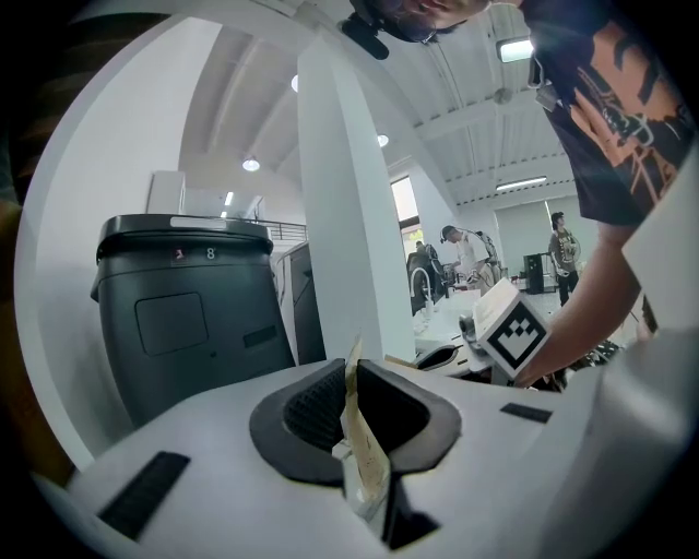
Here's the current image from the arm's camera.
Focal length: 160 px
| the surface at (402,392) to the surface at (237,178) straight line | 633.0 centimeters |
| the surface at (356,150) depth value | 39.7 centimeters |
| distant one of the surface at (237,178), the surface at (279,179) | The surface at (279,179) |
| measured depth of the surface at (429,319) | 101.8 centimeters |
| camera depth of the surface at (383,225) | 44.2 centimeters |
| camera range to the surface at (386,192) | 48.2 centimeters |
